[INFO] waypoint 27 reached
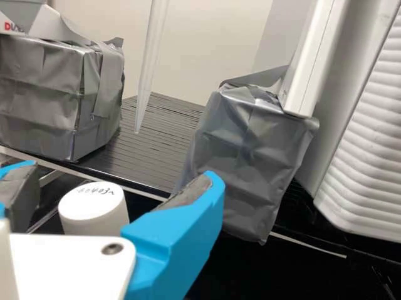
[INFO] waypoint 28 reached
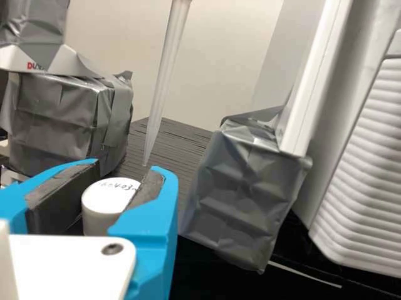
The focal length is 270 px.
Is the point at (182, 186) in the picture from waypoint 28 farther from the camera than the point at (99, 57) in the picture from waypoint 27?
Yes
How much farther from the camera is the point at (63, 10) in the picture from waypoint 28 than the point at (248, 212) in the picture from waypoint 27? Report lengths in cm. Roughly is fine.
5cm
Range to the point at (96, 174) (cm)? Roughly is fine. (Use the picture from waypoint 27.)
Approximately 28cm
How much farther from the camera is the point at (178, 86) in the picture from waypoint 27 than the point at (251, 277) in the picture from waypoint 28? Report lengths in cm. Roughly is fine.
49cm
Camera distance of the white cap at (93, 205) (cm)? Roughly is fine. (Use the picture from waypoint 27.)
Approximately 16cm
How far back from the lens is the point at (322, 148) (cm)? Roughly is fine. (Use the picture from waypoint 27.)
Approximately 24cm
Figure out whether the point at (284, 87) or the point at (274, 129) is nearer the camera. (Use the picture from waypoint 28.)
The point at (274, 129)
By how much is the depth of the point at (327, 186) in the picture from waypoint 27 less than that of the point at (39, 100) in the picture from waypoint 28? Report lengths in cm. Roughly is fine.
6cm
